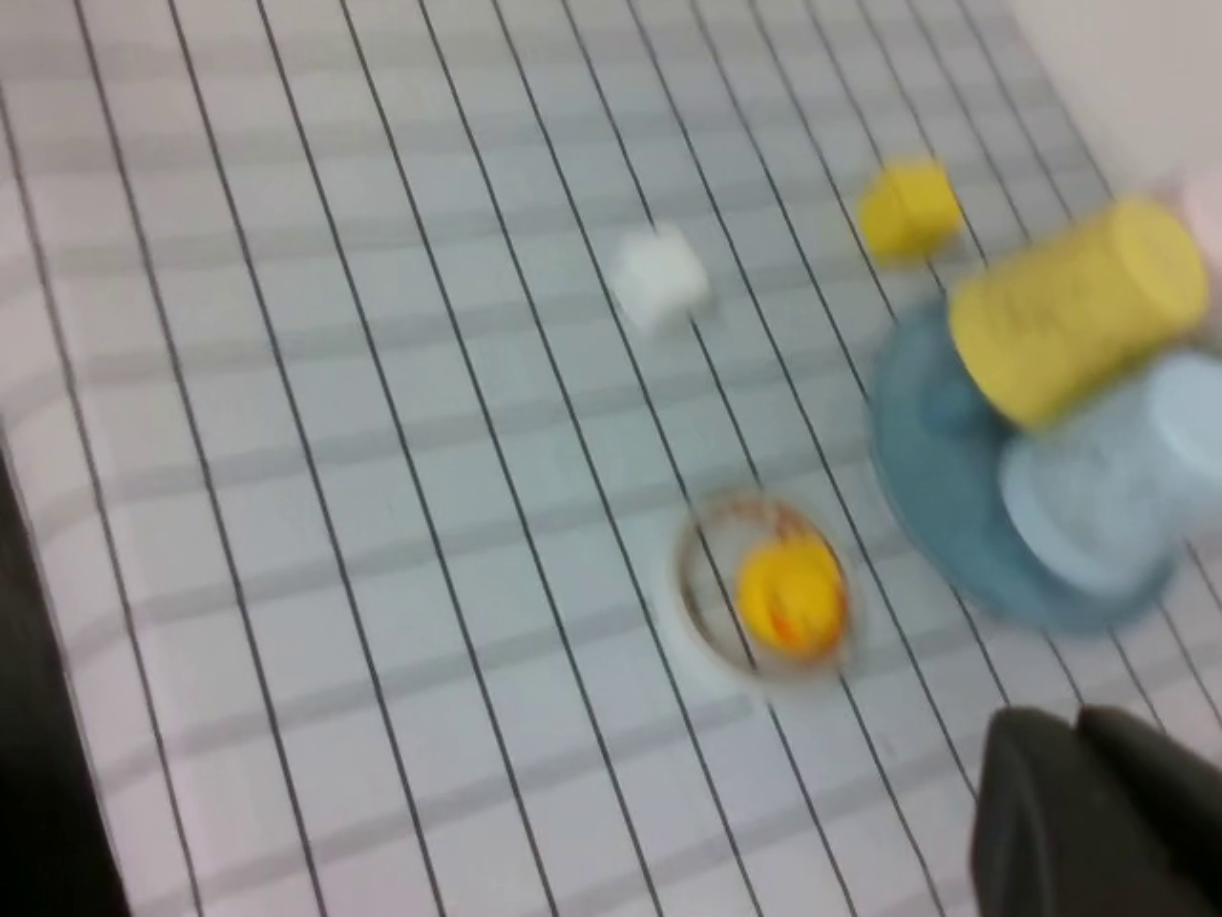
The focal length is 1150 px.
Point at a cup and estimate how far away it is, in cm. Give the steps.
Pixel: (1096, 490)
Opposite edges: (1092, 397), (1178, 548)
Span in pixels = sqrt((1178 - 1092)^2 + (548 - 397)^2) = 174 px
True span: about 6.4 cm
Distance = focal length * true span / span in pixels = 1150 * 6.4 / 174 = 42.3 cm
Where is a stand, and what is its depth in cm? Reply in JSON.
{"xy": [938, 476], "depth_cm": 51.4}
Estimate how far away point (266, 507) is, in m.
0.409
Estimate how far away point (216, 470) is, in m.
0.408
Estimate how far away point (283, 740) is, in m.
0.381
